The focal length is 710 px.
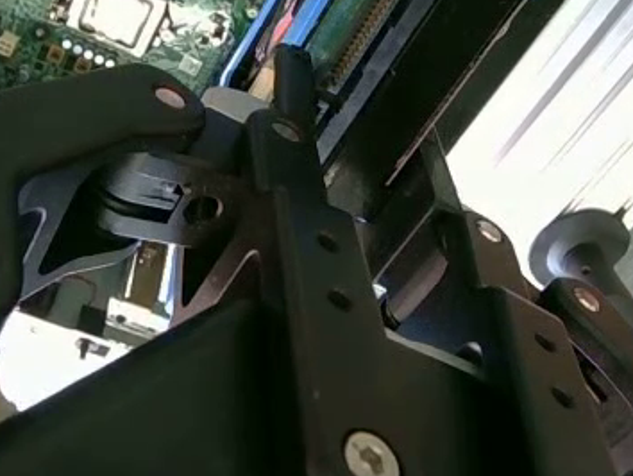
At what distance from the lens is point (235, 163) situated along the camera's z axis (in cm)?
11.1

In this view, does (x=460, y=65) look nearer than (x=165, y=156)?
No

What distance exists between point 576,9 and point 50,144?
0.452m

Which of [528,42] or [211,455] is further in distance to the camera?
[528,42]

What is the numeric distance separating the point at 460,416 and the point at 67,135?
2.36 inches

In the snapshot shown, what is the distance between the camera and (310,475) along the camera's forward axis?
0.210 feet

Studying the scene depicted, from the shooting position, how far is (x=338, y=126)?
0.136m

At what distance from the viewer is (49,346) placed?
386 mm

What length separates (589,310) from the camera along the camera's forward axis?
11.7 cm

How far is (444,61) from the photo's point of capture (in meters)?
0.128

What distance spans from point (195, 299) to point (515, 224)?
498 mm

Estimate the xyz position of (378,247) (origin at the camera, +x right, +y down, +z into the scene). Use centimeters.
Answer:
(1.2, 0.2, 14.1)

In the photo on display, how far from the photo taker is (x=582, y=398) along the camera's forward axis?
0.091 m

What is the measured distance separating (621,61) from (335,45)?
418mm

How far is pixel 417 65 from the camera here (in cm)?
12.9

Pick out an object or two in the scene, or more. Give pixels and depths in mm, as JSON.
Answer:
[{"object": "disk", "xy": [381, 29], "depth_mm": 128}]

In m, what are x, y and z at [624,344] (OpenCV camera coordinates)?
(0.048, 0.016, 0.113)

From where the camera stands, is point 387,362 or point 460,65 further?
point 460,65
